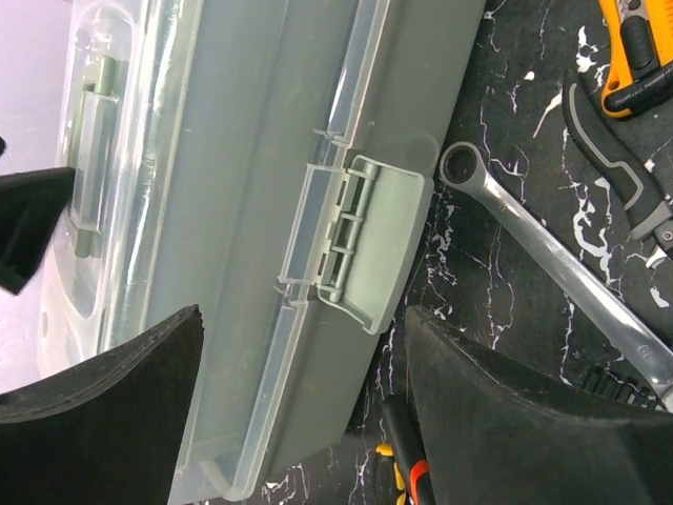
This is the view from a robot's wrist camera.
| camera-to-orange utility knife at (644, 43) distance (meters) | 0.237 |
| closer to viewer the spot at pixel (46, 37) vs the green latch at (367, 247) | green latch at (367, 247) |
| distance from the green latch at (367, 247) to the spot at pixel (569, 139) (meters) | 0.136 |
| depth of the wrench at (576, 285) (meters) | 0.265 |
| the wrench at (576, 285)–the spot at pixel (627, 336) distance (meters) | 0.035 |
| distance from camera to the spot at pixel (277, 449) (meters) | 0.316 |
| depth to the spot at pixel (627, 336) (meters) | 0.249 |
